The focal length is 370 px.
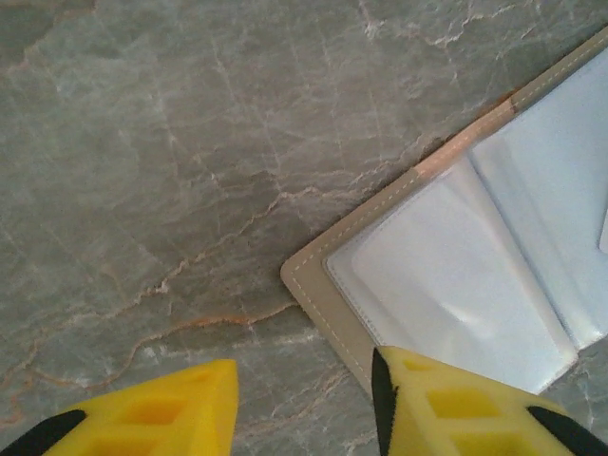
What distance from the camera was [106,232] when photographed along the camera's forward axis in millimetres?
115

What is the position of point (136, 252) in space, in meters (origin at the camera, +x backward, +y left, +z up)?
(-0.118, 0.052, -0.007)

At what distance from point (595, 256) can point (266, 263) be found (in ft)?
0.42

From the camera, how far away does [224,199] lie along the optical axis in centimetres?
12.1

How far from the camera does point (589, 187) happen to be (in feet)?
0.46

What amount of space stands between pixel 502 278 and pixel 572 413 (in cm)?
7.8

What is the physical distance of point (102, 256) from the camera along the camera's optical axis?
11.6 cm

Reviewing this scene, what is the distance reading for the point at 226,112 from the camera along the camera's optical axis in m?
0.12

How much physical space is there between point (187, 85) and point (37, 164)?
50 mm

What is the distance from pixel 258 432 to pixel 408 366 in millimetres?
79

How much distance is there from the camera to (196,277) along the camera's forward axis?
122 mm

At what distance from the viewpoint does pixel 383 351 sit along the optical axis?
0.09 m

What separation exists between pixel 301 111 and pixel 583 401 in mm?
171

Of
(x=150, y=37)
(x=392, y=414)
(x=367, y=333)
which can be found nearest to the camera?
(x=392, y=414)

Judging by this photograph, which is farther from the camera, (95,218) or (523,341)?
(523,341)

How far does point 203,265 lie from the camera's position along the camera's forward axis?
0.12 meters

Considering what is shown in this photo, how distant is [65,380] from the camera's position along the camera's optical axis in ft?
0.39

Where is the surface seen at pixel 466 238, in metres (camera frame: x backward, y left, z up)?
(-0.133, -0.060, -0.004)

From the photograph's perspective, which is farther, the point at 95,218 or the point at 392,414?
the point at 95,218

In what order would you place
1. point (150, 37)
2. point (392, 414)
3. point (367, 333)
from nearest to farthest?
point (392, 414) < point (150, 37) < point (367, 333)

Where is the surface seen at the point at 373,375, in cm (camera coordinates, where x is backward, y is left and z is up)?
(-9.0, -1.8, -3.6)

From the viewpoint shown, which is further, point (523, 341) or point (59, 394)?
point (523, 341)

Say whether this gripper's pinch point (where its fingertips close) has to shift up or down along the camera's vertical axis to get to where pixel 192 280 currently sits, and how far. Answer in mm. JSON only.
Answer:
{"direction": "up", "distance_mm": 18}

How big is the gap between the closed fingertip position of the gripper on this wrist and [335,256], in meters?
0.05

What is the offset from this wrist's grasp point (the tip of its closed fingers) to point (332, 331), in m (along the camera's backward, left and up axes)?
(-0.040, -0.010, -0.002)

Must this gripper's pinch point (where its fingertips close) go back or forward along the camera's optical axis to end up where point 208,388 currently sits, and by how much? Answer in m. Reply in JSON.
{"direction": "back", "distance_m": 0.020}

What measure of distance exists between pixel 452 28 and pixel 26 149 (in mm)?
142
